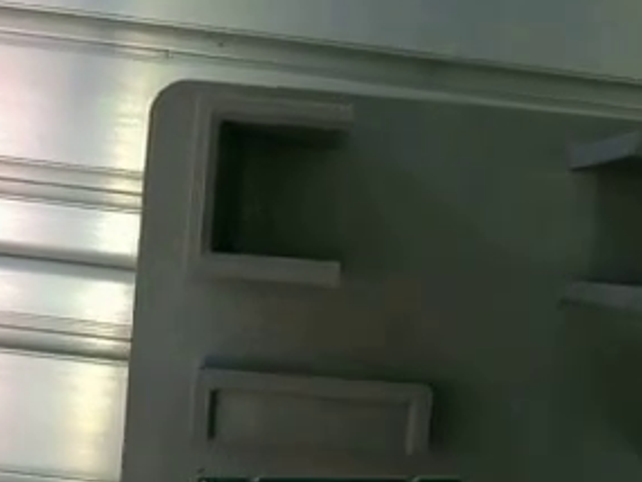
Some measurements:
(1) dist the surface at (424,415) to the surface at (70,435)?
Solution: 9.1 centimetres
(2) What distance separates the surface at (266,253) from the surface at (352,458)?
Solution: 5.5 centimetres
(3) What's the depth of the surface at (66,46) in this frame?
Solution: 22.8 centimetres
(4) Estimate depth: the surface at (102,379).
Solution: 22.8 centimetres
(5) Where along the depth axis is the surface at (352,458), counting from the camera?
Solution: 21.8 centimetres
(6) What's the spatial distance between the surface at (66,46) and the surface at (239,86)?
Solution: 4.7 centimetres
